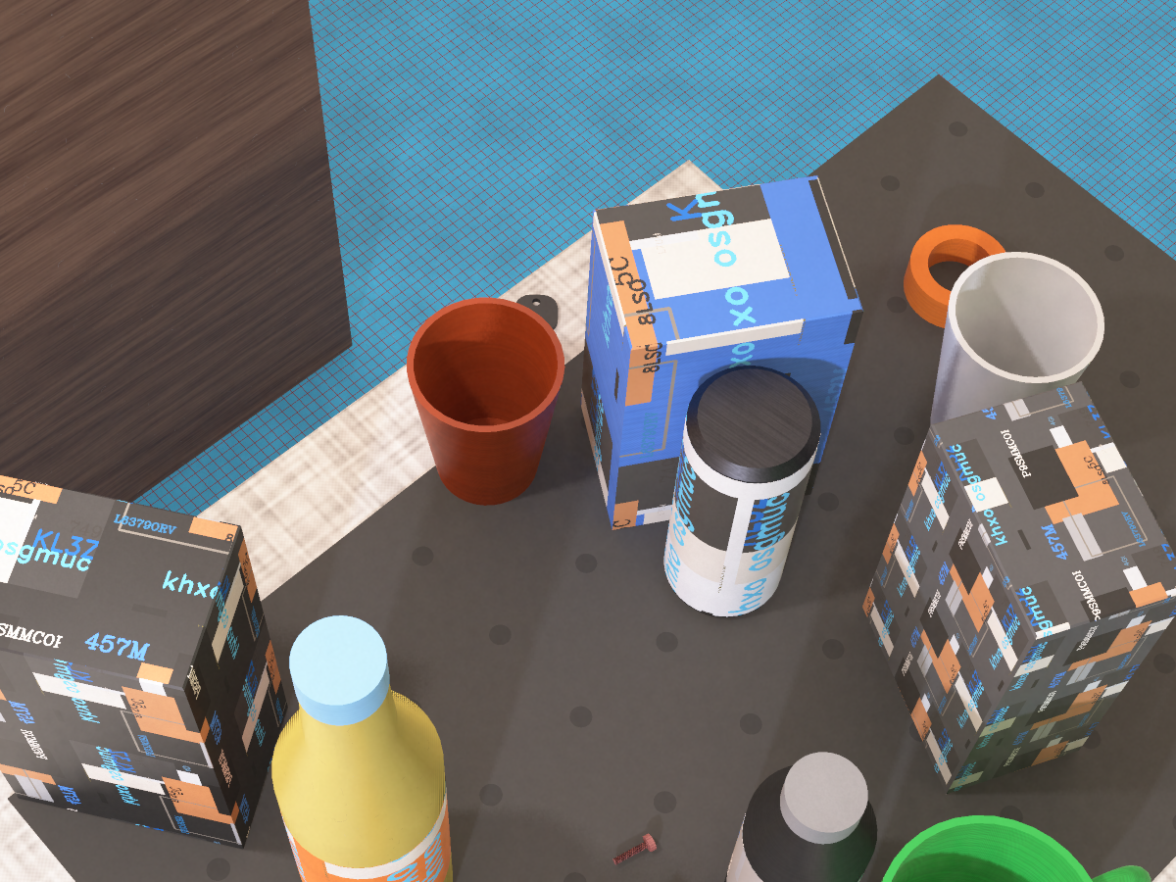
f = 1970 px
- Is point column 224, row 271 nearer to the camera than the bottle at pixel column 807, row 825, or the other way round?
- The bottle at pixel column 807, row 825
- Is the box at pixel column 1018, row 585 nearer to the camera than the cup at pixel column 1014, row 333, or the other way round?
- The box
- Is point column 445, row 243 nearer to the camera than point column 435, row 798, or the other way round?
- Point column 435, row 798
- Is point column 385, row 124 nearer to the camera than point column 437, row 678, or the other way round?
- Point column 437, row 678
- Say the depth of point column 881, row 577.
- About 84.2 cm
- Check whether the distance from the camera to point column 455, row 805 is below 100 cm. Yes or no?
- Yes
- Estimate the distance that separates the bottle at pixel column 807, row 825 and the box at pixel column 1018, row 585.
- About 11.4 cm
